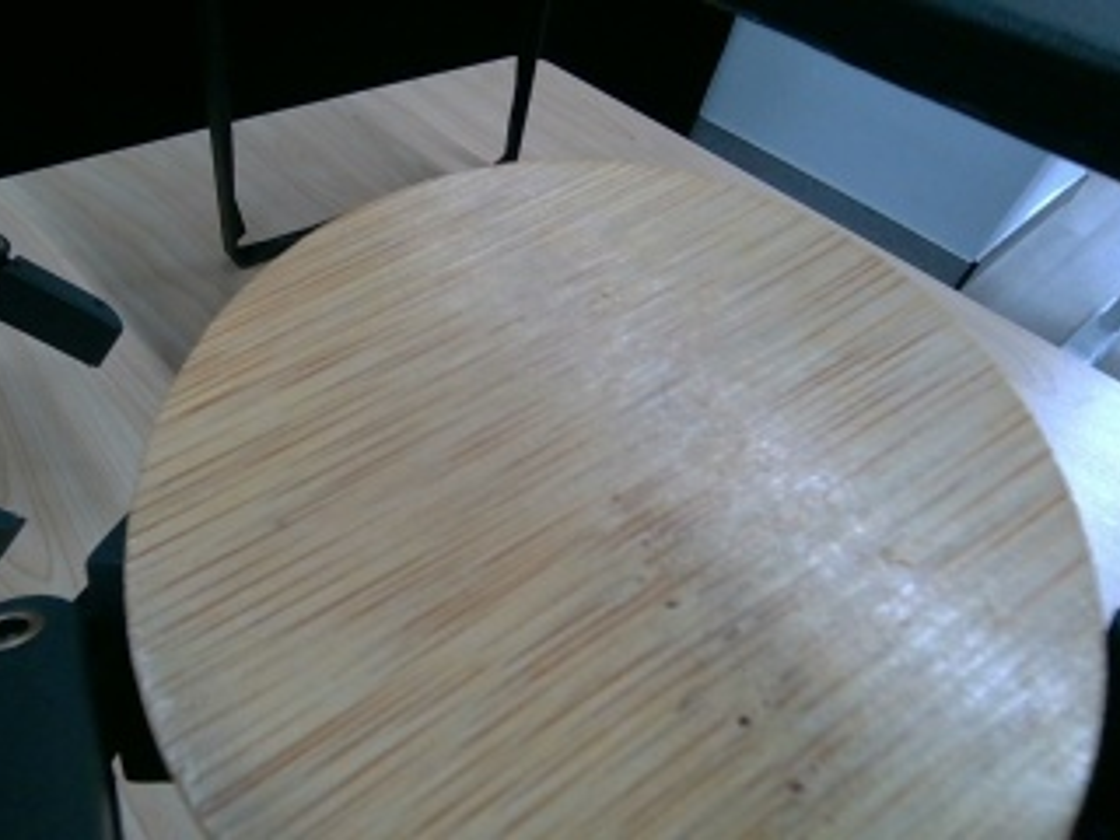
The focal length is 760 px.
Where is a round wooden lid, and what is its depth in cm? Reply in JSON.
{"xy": [607, 565], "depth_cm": 6.6}
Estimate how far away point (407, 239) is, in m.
0.084
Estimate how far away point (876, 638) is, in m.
0.063
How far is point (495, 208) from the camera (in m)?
0.087
